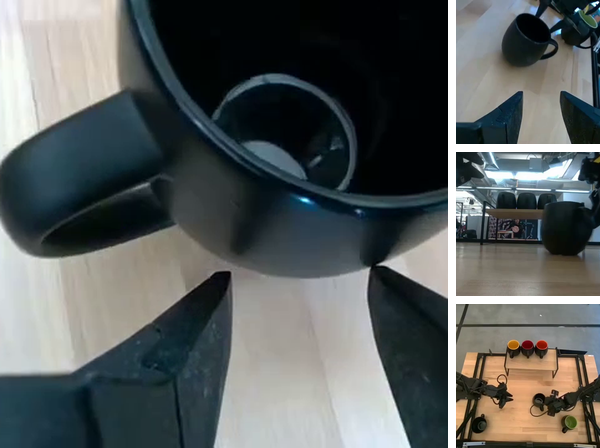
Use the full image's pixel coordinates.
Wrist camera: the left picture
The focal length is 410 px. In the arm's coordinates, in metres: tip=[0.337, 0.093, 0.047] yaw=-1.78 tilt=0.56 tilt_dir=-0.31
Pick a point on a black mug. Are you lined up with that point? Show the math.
Black mug: at (355, 118)
Spot straight below the gripper: (277, 297)
Error right in the picture: about 0.026 m
Error up in the picture: about 0.064 m
Picture right, in the arm's axes = (cos(yaw), sin(yaw)) = (cos(-1.78), sin(-1.78)) = (-0.208, -0.978)
Picture up, in the arm's axes = (-sin(yaw), cos(yaw)) = (0.978, -0.208)
Move = error right * picture right + error up * picture up = 0.026 * (-0.208, -0.978) + 0.064 * (0.978, -0.208) = (0.057, -0.039) m
New position = tip + move = (0.337, 0.093) + (0.057, -0.039) = (0.394, 0.054) m
Distance to move = sqrt(0.057^2 + (-0.039)^2) = 0.069 m
Lined up (within 0.02 m)? 0.069 >= 0.02, so no
